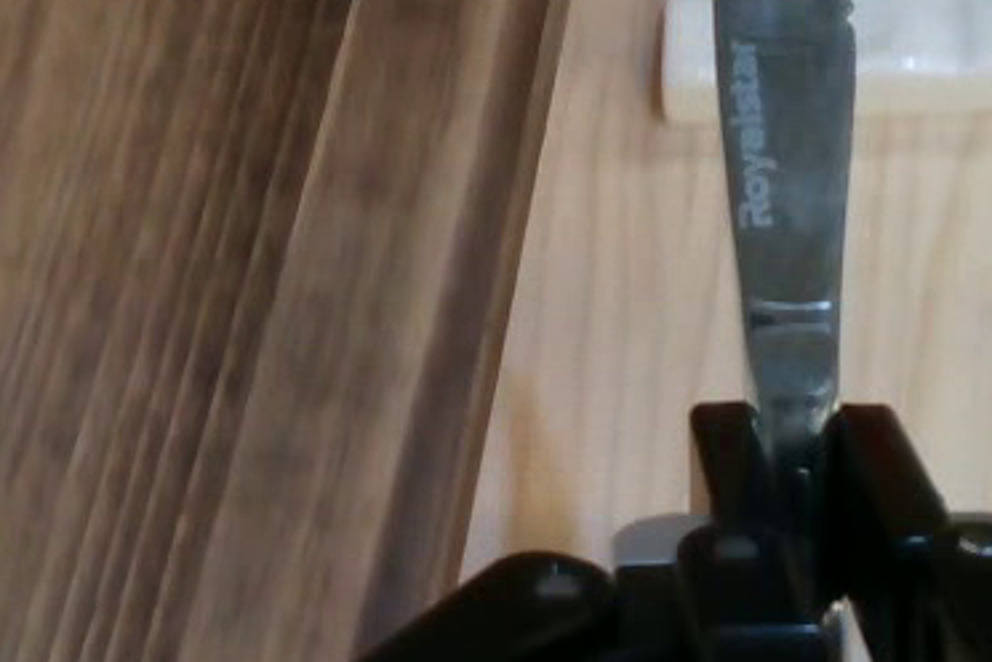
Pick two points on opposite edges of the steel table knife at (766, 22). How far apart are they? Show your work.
True size ≈ 1.4 cm
Edges: (716, 25), (849, 18)
Size in pixels = √((849 − 716)² + (25 − 18)²) = 133 px
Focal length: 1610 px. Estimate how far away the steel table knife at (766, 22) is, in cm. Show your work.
Depth = focal length × true size / size in pixels = 1610 × 1.4 / 133 = 16.9 cm
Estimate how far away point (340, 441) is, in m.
0.339
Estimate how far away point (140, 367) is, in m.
0.356
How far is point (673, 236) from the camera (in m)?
0.471
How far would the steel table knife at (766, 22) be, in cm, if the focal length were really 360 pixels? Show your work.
Depth = focal length × true size / size in pixels = 360 × 1.4 / 133 = 3.8 cm
